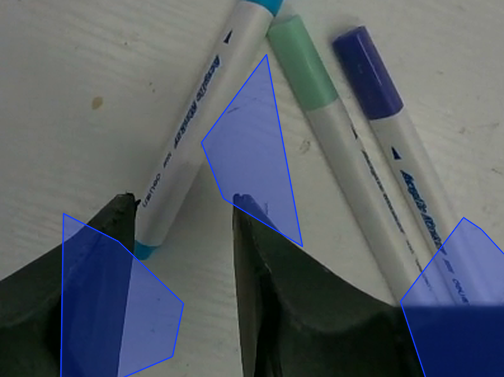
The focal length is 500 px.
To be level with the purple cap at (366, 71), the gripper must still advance 3.8 centimeters.
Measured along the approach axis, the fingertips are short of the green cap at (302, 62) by 4.0 centimeters.
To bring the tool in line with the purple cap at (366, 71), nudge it right.
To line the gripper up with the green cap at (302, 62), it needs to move 3.6 centimeters to the right.
